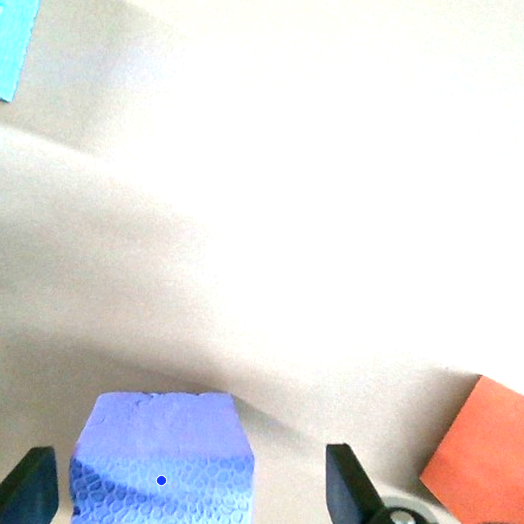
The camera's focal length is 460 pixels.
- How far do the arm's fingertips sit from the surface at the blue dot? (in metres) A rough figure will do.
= 0.02
